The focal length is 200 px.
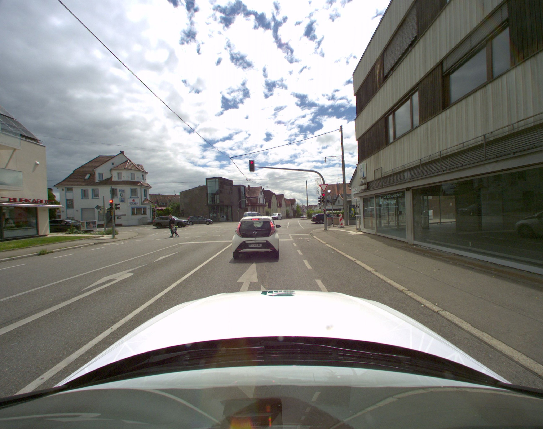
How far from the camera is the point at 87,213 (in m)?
36.0

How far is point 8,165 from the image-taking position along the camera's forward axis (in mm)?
13711

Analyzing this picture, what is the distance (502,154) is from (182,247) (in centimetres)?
1203

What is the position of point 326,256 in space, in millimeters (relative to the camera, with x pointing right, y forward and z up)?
(1818, 7272, -1541)

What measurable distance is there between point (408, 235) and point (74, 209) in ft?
161

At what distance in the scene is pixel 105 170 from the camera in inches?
1461

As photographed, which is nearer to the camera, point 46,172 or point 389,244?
point 389,244

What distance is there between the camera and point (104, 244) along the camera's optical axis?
1344 centimetres

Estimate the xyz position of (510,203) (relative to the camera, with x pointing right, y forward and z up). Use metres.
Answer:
(10.52, 9.11, 0.45)

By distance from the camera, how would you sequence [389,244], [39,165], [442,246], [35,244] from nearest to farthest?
[442,246]
[389,244]
[35,244]
[39,165]

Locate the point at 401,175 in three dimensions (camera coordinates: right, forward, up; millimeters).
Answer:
(5487, 8864, 1619)

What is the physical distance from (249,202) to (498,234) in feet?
189

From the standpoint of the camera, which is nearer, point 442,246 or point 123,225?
point 442,246

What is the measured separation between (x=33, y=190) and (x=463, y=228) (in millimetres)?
29414

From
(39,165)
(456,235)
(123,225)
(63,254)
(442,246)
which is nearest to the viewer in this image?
(442,246)

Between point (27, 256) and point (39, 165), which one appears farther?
point (39, 165)

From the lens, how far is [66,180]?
3600 centimetres

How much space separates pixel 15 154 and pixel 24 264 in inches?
450

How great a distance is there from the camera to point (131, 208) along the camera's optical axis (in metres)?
37.1

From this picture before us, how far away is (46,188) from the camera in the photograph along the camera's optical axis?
16.8m

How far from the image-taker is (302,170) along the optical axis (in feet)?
59.1

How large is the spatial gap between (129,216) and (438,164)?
43.9 meters

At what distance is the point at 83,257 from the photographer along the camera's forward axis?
29.4 ft
